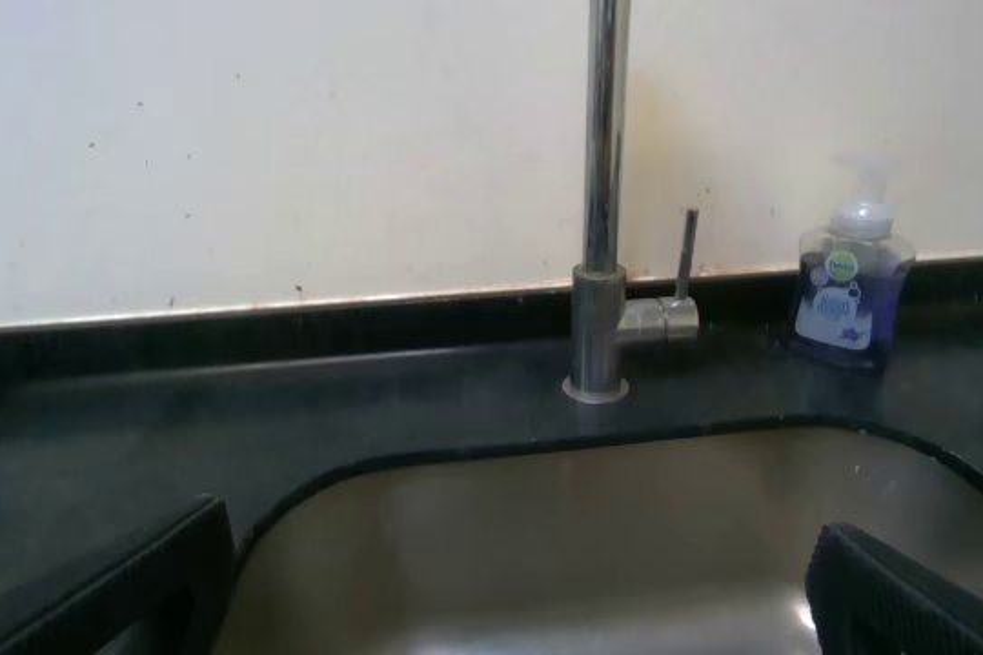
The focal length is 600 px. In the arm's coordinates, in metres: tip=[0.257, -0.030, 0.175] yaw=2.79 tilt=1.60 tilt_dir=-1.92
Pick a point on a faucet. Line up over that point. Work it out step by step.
Faucet: pixel (618, 321)
Going straight down, the gripper lands: below the image
Offset right in the image ~ 0.056 m
Offset up in the image ~ 0.313 m
Image right, in the arm's axes = (cos(yaw), sin(yaw)) = (cos(2.79), sin(2.79)) = (-0.939, 0.344)
Image up, in the arm's axes = (-sin(yaw), cos(yaw)) = (-0.344, -0.939)
Move = offset right * image right + offset up * image up = 0.056 * (-0.939, 0.344) + 0.313 * (-0.344, -0.939) = (-0.160, -0.275) m
Target = tip + move = (0.257, -0.030) + (-0.160, -0.275) = (0.097, -0.305) m
Distance to move = sqrt((-0.160)**2 + (-0.275)**2) = 0.318 m
Lined up already (within 0.02 m)? 0.318 >= 0.02, so no
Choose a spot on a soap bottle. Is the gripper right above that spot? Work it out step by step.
Soap bottle: pixel (856, 257)
Going straight down, the gripper lands: below the image
Offset right in the image ~ 0.242 m
Offset up in the image ~ 0.362 m
Image right, in the arm's axes = (cos(yaw), sin(yaw)) = (cos(2.79), sin(2.79)) = (-0.939, 0.344)
Image up, in the arm's axes = (-sin(yaw), cos(yaw)) = (-0.344, -0.939)
Move = offset right * image right + offset up * image up = 0.242 * (-0.939, 0.344) + 0.362 * (-0.344, -0.939) = (-0.352, -0.257) m
Target = tip + move = (0.257, -0.030) + (-0.352, -0.257) = (-0.095, -0.287) m
Distance to move = sqrt((-0.352)**2 + (-0.257)**2) = 0.436 m
Lined up (within 0.02 m)? 0.436 >= 0.02, so no
